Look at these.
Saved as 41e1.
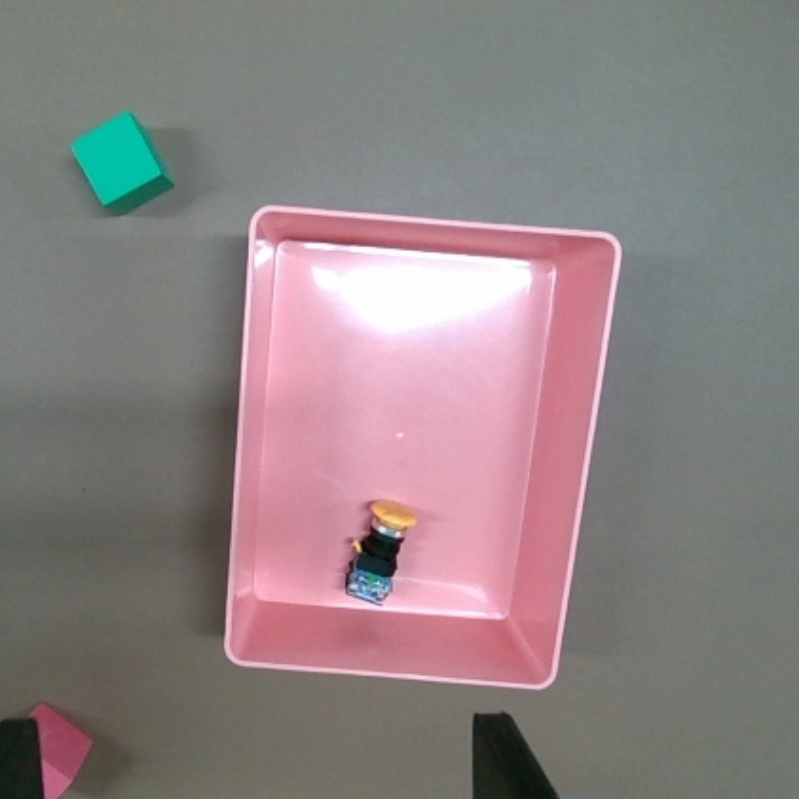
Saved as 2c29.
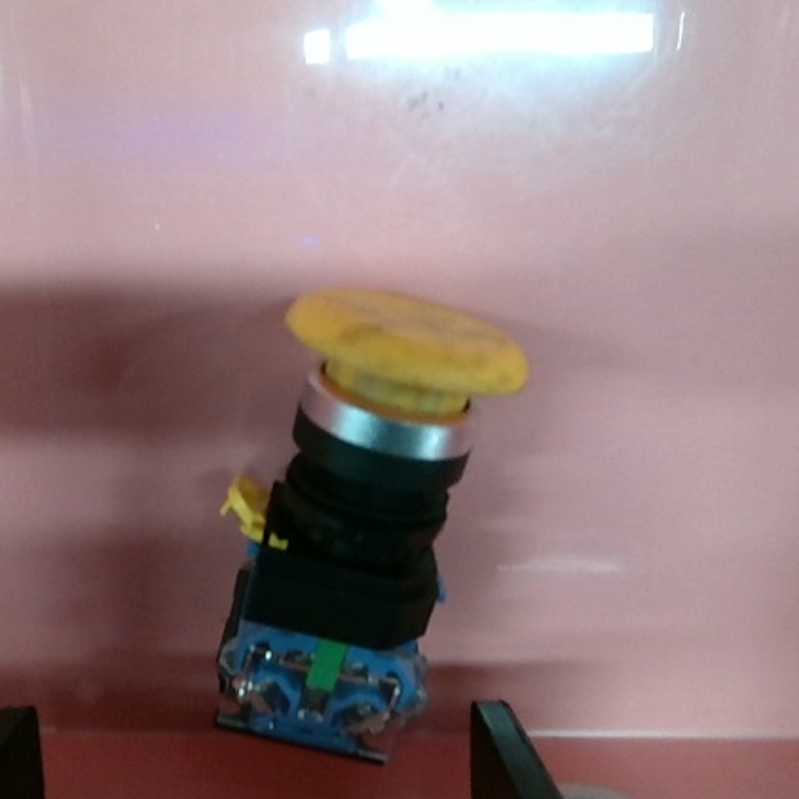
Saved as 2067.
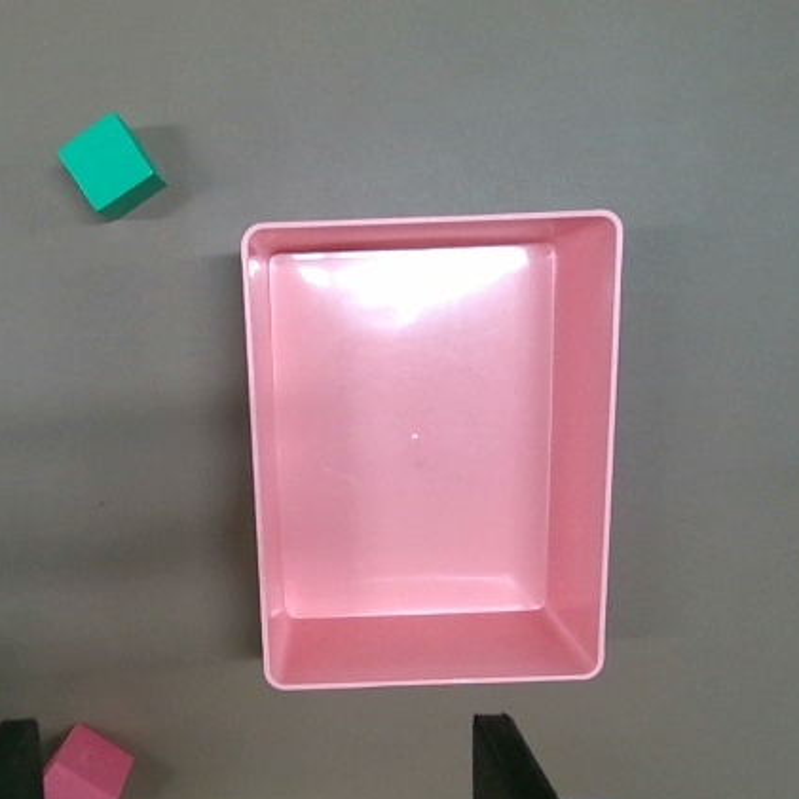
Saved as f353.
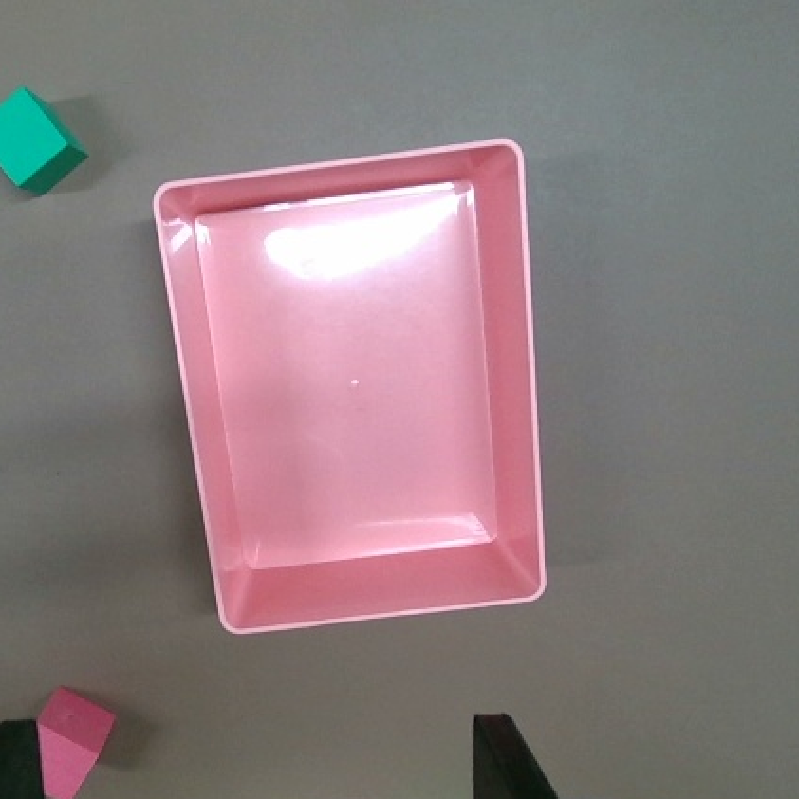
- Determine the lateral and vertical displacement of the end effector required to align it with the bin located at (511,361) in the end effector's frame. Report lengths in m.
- Correction is 0.163m right and 0.087m up.
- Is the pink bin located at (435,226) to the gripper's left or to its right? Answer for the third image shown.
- Confirmed: right.
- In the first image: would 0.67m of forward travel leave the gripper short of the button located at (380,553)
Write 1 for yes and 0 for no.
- 0
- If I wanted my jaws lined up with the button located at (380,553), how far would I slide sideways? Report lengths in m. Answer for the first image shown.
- Probably 0.074m right.
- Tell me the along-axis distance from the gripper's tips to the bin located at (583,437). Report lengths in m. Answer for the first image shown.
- Around 0.335m to go.
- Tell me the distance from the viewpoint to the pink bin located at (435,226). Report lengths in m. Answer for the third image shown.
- Estimated at 0.475m.
